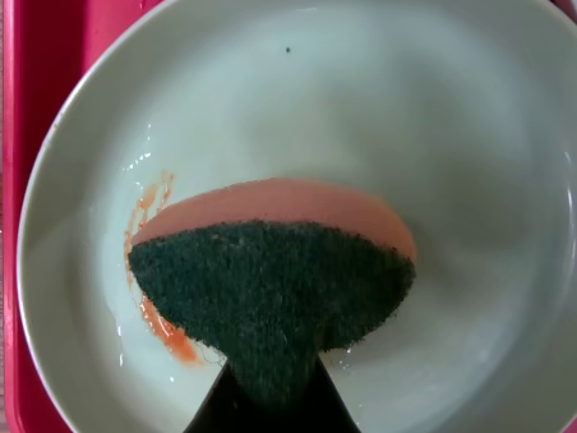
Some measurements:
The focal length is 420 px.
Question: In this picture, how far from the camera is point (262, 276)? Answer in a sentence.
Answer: I'd say 3 in.

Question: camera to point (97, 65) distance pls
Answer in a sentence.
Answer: I'd say 4 in.

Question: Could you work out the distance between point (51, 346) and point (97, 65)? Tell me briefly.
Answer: About 3 in, straight-line.

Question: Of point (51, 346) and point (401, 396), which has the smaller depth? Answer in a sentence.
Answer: That would be point (51, 346).

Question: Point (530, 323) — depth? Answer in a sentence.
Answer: It's 6 in away.

